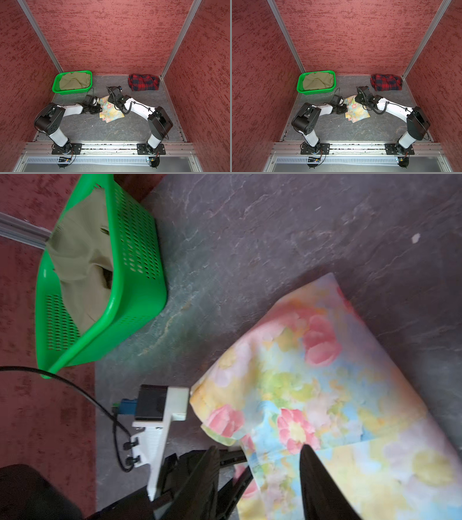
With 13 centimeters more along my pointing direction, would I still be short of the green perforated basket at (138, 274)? yes
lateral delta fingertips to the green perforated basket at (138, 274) left 17.1 centimeters
